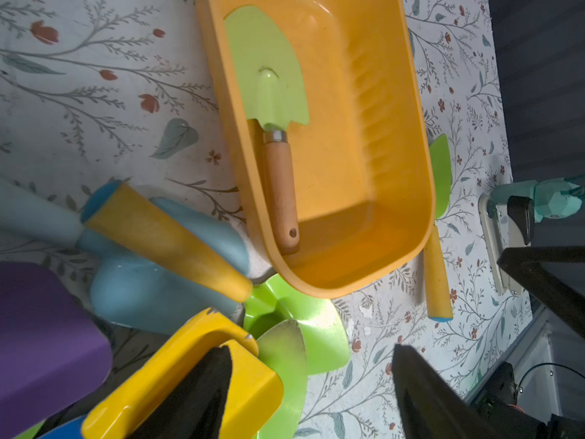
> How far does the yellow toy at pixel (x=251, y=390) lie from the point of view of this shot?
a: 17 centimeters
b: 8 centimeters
a: 17 centimeters
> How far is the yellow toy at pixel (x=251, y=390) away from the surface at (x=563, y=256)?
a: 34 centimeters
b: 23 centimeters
b: 23 centimeters
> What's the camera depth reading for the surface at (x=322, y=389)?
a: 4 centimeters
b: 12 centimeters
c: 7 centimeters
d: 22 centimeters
d: 22 centimeters
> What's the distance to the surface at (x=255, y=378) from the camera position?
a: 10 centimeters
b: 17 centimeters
b: 17 centimeters
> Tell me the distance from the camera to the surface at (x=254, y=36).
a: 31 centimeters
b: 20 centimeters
b: 20 centimeters
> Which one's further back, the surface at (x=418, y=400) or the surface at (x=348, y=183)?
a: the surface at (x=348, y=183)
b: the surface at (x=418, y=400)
a: the surface at (x=348, y=183)
